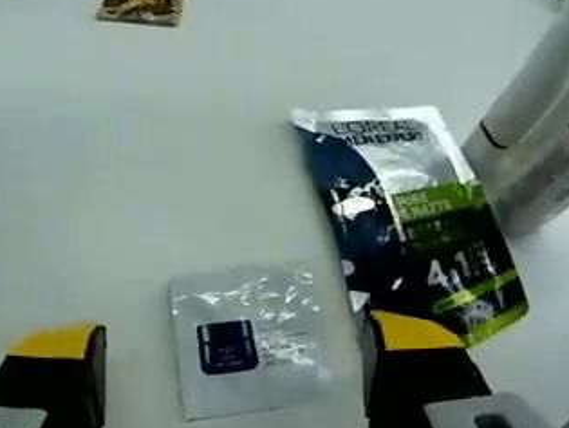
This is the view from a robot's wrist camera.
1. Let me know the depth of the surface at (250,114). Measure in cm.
I'd say 21.4 cm.
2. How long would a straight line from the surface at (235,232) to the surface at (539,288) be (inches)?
Just about 8.0 in.
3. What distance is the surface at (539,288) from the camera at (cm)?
Maybe 21.2 cm.
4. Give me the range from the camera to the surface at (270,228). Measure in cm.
18.3 cm or so.
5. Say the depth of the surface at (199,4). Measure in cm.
It's roughly 25.7 cm from the lens.
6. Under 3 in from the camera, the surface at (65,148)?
no
